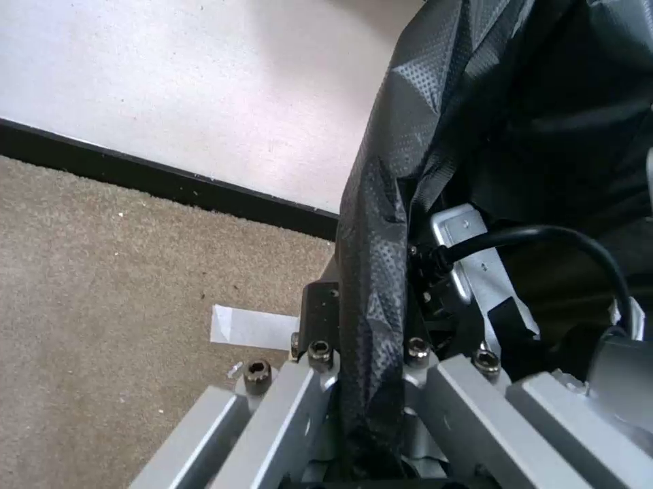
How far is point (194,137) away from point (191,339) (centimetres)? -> 22.9
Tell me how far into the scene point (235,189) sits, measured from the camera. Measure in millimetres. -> 587
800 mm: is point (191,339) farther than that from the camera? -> No
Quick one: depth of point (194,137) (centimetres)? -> 50.2
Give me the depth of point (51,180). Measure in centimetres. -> 53.7
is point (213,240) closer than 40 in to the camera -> Yes
